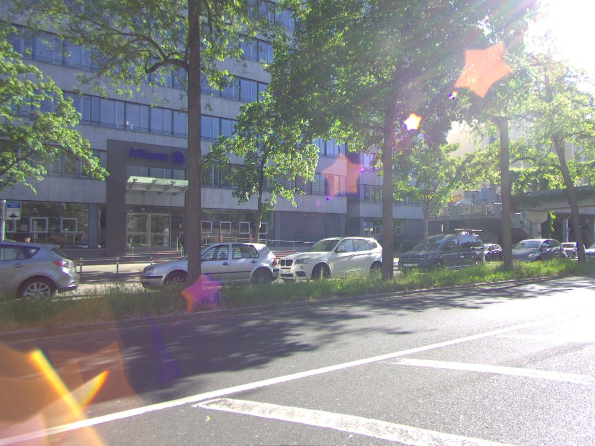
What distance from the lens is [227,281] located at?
915cm

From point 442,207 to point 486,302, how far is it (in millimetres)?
29344

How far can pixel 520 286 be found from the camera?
448 inches

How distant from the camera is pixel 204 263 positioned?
10.2 m

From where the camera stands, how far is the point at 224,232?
106 feet

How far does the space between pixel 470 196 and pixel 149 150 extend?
2936 centimetres

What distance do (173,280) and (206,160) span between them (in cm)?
1326

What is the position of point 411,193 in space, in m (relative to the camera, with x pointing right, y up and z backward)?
(9.03, 2.27, -29.24)

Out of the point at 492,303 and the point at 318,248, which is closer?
the point at 492,303

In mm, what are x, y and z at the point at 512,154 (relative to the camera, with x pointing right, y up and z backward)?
(12789, 3948, -22085)

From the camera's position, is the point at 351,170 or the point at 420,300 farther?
the point at 351,170

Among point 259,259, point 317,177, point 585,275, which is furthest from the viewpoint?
point 317,177

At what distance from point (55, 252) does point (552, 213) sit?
56.0 meters

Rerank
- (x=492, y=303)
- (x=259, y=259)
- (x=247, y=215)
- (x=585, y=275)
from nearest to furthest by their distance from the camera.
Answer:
(x=492, y=303)
(x=259, y=259)
(x=585, y=275)
(x=247, y=215)

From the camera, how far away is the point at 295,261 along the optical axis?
12.1 meters

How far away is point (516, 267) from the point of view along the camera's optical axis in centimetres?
1476

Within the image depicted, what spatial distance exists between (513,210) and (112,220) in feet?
125

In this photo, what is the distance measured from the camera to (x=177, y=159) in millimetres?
25865

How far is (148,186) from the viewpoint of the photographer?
81.9ft

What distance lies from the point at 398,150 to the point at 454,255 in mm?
5100

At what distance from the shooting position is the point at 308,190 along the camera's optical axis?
35.8m

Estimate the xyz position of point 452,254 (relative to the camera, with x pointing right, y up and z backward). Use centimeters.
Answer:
(671, -133, -1603)

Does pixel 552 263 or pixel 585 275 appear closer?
pixel 585 275
